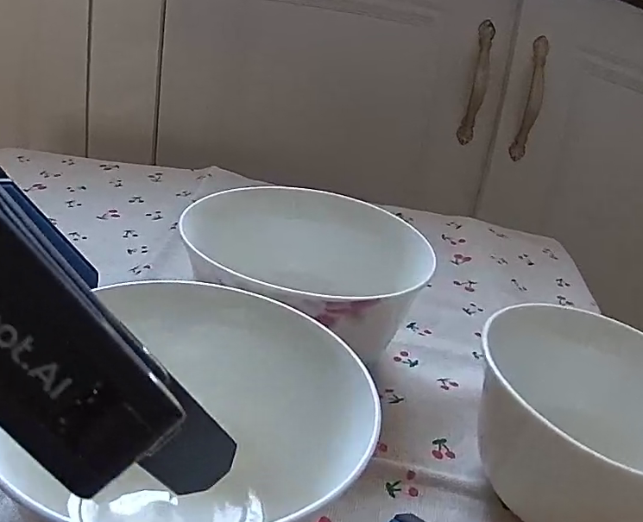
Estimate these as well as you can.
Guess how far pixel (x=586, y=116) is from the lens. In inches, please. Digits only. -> 26.4
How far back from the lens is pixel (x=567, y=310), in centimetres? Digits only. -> 25.4
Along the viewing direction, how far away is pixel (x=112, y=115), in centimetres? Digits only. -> 70.5
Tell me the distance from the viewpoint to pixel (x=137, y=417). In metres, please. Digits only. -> 0.081
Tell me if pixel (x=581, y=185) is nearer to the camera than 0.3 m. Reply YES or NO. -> NO
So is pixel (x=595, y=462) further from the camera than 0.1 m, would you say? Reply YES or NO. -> YES
